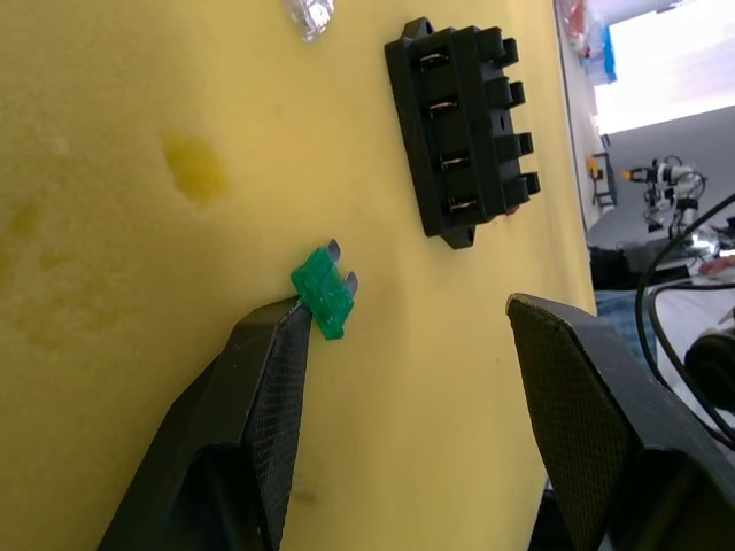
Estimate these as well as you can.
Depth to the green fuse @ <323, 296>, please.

approximately 93 mm

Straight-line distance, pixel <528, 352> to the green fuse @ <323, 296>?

approximately 42 mm

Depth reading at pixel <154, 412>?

approximately 70 mm

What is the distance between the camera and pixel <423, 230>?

approximately 157 mm

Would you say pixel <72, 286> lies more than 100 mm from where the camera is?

no

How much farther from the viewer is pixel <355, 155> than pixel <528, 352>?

approximately 38 mm

